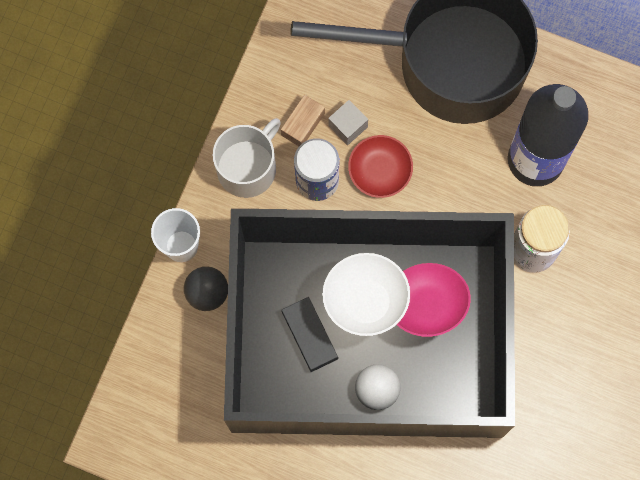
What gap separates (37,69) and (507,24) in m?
1.334

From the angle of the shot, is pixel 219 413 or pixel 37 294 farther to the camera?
pixel 37 294

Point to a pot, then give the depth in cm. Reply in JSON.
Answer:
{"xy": [455, 54], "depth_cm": 248.5}

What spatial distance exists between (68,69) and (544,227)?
151.9 centimetres

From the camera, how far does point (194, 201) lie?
244.1cm

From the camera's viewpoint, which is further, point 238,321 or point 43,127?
point 43,127

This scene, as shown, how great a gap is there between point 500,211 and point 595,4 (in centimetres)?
41.5

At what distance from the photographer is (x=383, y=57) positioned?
97.99 inches

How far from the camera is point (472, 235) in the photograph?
234.8 centimetres

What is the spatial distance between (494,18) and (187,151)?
1.097 meters

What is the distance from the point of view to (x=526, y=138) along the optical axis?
89.09 inches

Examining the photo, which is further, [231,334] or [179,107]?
[179,107]

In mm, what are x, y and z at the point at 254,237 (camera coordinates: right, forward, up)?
(-98, 2391, 4)

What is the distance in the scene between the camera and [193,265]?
2419mm

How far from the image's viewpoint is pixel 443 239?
237.8 cm

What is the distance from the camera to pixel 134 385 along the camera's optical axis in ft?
7.808

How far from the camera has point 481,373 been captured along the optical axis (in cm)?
237.7

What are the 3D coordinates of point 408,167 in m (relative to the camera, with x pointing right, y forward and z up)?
(0.135, 2.434, 0.110)

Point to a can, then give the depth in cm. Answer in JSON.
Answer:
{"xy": [316, 169], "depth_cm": 232.4}
